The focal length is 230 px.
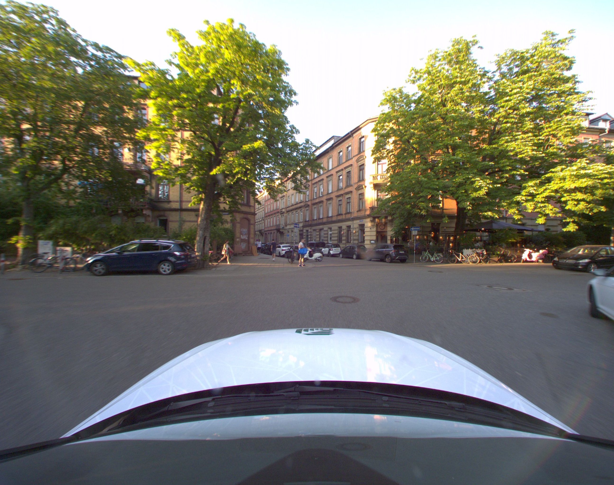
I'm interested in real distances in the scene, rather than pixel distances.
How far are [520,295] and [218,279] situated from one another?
10.5 m

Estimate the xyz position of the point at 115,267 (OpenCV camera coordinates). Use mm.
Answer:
(-9032, 1176, 10588)

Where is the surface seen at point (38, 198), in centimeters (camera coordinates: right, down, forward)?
(-1424, -221, 1197)

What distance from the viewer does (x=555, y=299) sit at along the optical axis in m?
6.35

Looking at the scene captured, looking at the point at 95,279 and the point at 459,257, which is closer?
the point at 95,279

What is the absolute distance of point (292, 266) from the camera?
50.3 feet

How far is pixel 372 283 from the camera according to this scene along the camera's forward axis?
823cm

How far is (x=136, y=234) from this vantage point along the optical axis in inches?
618

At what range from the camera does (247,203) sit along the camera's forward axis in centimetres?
2487

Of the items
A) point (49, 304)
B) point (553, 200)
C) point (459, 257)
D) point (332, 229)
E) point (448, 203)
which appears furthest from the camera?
point (332, 229)

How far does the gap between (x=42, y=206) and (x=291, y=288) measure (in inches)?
763

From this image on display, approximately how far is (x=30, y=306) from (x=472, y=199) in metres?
19.4

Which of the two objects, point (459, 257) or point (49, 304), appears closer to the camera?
point (49, 304)

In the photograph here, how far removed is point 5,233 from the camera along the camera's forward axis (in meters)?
15.9

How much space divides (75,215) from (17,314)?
1422cm

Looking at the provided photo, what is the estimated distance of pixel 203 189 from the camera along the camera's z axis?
12935 millimetres

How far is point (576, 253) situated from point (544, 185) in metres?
4.61

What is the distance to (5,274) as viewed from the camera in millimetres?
10586

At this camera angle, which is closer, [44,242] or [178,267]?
[178,267]

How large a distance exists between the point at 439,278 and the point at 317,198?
29595mm

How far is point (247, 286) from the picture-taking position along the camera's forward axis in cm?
792

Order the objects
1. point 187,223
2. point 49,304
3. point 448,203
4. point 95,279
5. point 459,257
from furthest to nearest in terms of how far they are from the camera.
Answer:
1. point 448,203
2. point 187,223
3. point 459,257
4. point 95,279
5. point 49,304

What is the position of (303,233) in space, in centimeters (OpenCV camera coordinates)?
(-146, -137, 4228)
